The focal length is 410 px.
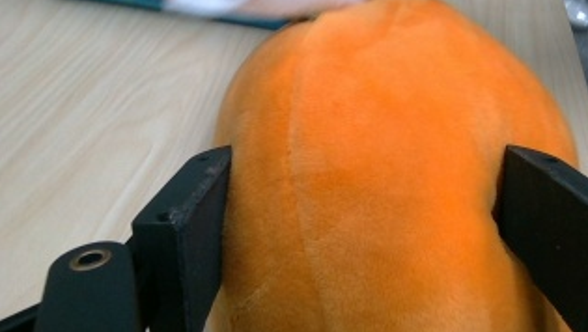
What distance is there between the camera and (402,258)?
0.072m

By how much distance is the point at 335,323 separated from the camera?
2.72 inches

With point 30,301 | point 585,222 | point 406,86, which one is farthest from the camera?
point 30,301

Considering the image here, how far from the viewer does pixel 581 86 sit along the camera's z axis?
0.231 meters

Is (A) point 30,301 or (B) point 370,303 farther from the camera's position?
(A) point 30,301

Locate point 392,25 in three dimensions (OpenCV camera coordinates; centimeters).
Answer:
(3.0, -4.3, 12.0)

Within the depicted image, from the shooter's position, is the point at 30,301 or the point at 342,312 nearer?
the point at 342,312

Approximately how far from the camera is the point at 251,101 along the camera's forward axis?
0.094 metres

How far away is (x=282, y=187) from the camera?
0.264 feet

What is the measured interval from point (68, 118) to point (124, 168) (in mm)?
49

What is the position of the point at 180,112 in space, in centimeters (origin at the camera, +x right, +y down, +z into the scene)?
(-6.0, -2.9, 22.1)

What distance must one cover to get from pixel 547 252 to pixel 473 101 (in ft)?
0.116

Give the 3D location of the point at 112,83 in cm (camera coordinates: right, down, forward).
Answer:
(-10.1, -4.7, 23.6)

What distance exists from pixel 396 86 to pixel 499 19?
242 millimetres

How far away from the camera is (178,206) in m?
0.072

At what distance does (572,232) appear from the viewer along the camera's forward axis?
2.67 inches

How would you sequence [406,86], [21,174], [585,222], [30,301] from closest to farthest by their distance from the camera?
[585,222] < [406,86] < [30,301] < [21,174]

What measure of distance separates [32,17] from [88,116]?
0.109 m

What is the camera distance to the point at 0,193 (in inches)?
7.62

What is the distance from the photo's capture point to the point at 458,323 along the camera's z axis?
0.067 meters

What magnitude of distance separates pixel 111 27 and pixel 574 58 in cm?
30.4

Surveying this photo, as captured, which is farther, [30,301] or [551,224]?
[30,301]

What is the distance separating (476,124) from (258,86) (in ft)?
0.166
